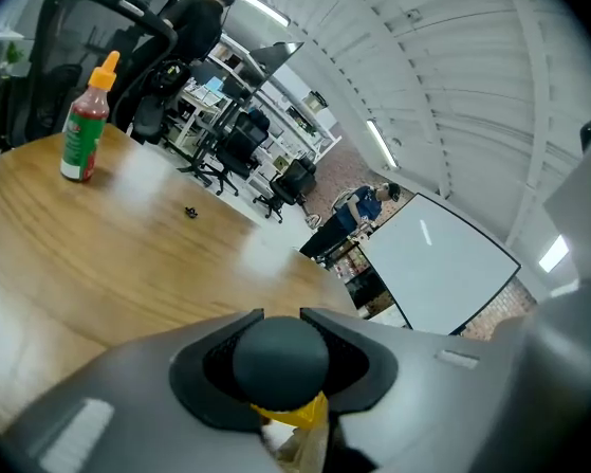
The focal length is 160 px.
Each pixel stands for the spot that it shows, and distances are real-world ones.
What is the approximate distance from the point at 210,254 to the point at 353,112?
4.369 meters

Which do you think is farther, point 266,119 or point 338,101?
point 338,101

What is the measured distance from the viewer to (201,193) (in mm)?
338

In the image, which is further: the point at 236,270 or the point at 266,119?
the point at 266,119

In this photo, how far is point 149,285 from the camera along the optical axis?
14.1cm

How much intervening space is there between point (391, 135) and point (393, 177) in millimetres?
1148

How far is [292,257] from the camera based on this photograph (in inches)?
19.20

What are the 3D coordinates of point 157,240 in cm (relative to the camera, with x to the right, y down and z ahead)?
(-19.9, 0.7, 18.3)

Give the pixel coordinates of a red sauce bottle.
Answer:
(86, 124)

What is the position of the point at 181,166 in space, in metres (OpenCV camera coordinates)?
(-1.419, -0.879, 1.609)

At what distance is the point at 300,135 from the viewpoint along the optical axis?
2.877 metres

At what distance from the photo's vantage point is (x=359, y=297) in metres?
2.530

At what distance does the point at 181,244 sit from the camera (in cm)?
21.4

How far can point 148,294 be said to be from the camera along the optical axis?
13.4 centimetres

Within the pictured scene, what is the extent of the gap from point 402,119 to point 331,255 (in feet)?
10.247

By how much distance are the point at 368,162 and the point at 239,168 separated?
3.892 m

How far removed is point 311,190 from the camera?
587.1 centimetres

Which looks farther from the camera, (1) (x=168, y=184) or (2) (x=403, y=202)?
(2) (x=403, y=202)
